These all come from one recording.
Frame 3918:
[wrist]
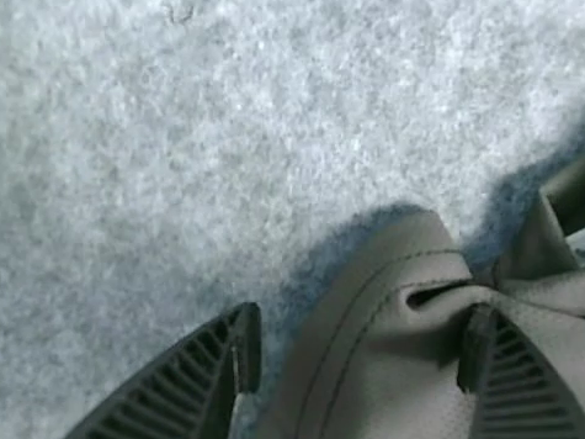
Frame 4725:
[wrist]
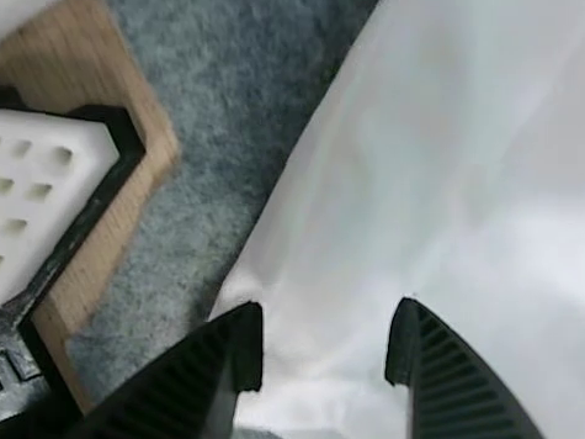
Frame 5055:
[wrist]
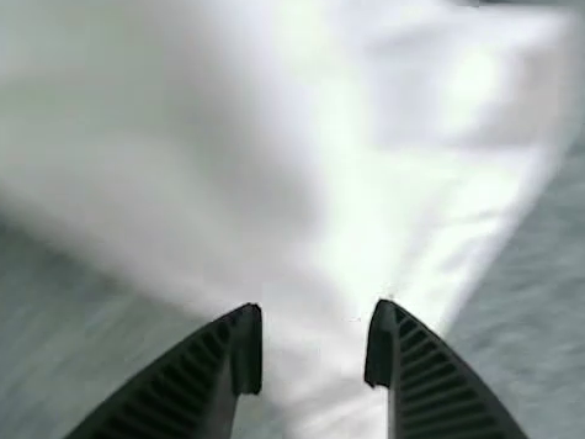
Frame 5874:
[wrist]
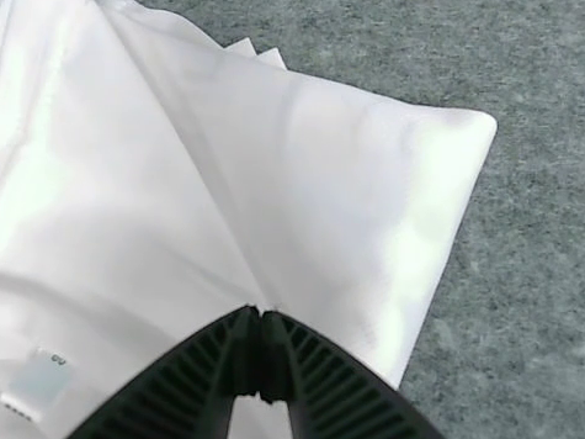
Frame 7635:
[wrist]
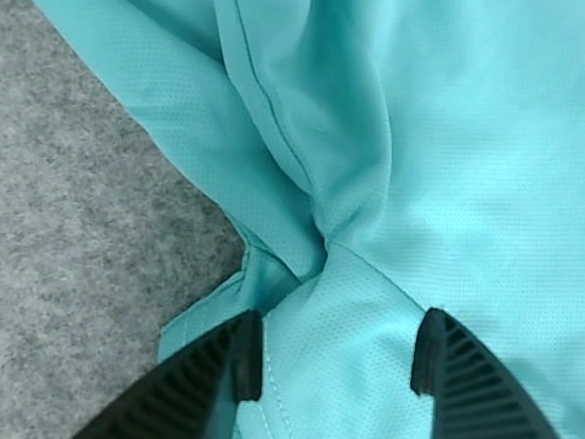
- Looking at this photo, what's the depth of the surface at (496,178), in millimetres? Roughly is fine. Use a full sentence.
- The camera's distance to the surface at (496,178) comes out to 160 mm.
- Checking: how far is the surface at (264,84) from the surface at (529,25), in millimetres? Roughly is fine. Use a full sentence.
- The 3D distance between the surface at (264,84) and the surface at (529,25) comes to 85 mm.
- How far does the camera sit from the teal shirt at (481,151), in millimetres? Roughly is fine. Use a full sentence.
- The teal shirt at (481,151) lies at roughly 160 mm from the camera.
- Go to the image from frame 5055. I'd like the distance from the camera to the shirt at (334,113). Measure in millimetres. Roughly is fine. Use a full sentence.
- The camera is separated from the shirt at (334,113) by 193 mm.
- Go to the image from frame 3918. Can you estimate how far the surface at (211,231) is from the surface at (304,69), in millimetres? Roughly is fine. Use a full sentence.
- The estimated distance from the surface at (211,231) to the surface at (304,69) is 43 mm.
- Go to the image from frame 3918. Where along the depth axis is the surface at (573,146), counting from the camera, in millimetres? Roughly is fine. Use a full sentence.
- The image puts the surface at (573,146) at a depth of 130 mm.
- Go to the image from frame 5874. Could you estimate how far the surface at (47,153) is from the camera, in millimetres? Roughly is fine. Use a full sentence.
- The surface at (47,153) appears at a camera distance of 165 mm.
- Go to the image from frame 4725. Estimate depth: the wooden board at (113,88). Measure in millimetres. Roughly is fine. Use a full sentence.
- The wooden board at (113,88) is at a depth of 161 mm.
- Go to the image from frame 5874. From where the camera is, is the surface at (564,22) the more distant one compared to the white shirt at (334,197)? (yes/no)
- Yes
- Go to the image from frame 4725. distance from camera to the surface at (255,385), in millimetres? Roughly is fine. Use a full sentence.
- The image puts the surface at (255,385) at a depth of 125 mm.
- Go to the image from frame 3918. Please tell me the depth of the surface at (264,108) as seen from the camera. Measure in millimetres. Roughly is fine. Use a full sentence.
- Measured from the camera, the surface at (264,108) is 127 mm away.
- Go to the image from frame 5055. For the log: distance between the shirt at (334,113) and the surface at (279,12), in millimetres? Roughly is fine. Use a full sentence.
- The shirt at (334,113) and the surface at (279,12) sit about 38 mm from each other.
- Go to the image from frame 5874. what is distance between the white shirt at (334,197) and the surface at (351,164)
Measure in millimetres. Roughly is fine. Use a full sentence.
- As the crow flies, the white shirt at (334,197) to the surface at (351,164) is 11 mm.
